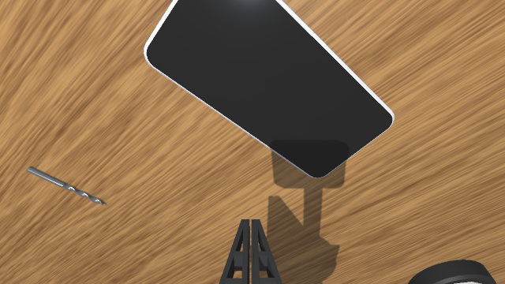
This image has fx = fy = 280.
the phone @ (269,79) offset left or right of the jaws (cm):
right by 1.2
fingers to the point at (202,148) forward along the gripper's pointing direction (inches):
3.3
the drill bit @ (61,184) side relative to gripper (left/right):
left
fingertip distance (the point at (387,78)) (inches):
5.1
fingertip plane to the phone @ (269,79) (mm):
78
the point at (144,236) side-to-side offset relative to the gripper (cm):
left by 10.3
